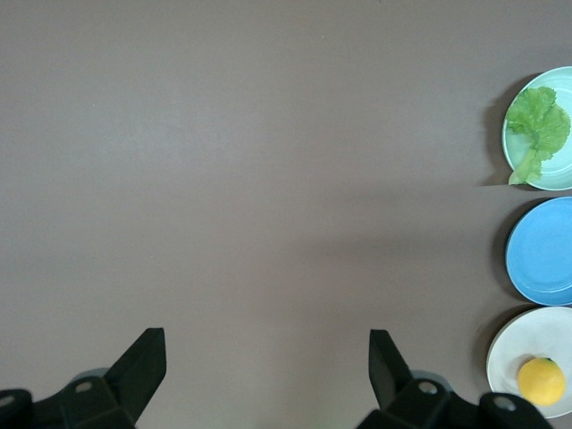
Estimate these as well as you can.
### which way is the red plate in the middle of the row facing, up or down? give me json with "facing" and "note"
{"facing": "up", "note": "the middle plate is blue, not red"}

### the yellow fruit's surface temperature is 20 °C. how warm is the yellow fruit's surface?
20 °C

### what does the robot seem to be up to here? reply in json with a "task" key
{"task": "probably sorting or moving food between plates, though nothing is being gripped yet"}

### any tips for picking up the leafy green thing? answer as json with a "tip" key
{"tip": "pinch it gently near the thick stem end so the thin leaf doesn't tear or get crushed"}

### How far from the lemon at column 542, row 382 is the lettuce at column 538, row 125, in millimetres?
448 millimeters

